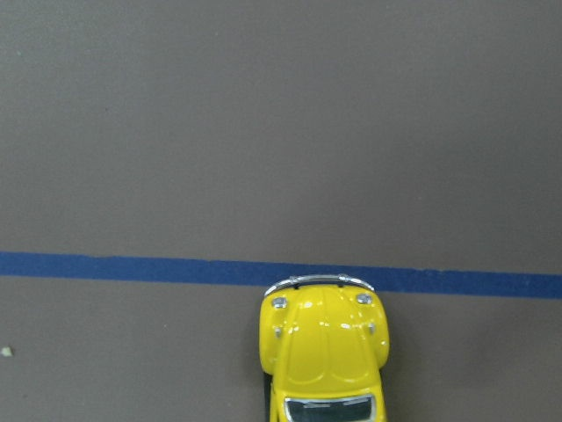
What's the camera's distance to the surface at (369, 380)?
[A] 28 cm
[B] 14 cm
B
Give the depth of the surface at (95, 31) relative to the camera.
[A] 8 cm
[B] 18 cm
B
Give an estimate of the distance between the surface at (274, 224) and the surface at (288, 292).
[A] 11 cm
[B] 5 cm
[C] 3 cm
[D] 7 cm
C
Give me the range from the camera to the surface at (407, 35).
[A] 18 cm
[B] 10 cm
A
